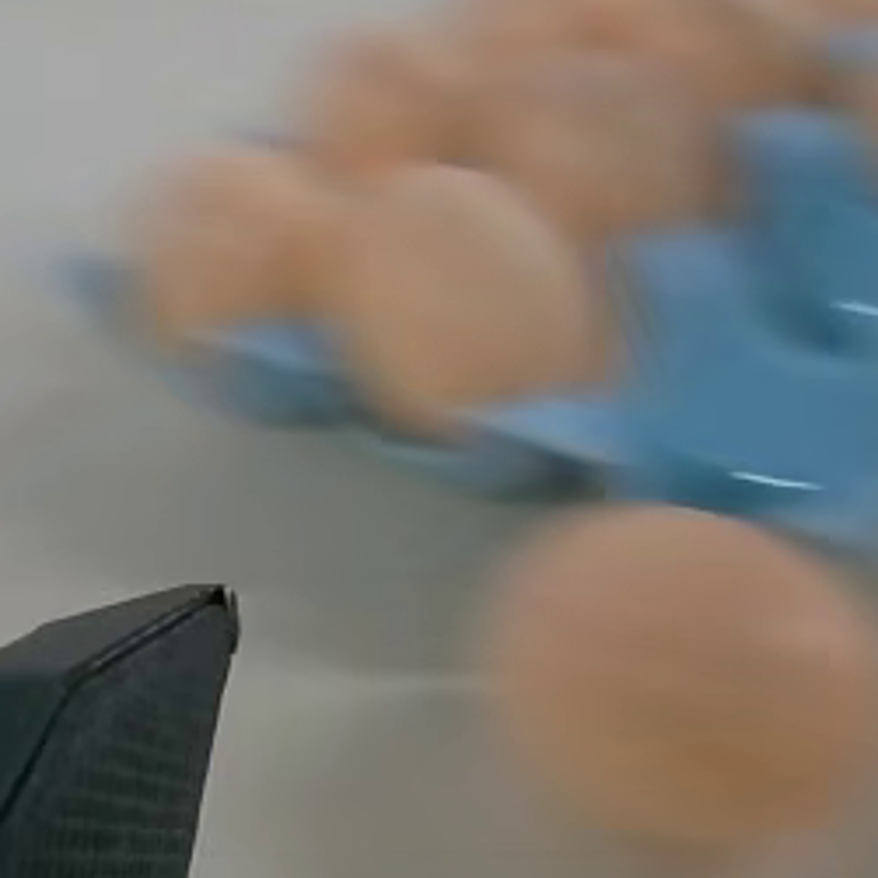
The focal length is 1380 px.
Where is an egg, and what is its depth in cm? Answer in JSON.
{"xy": [470, 306], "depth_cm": 21.0}
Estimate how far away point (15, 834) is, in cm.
6.5
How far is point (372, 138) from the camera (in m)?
0.239
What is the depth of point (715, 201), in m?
0.235
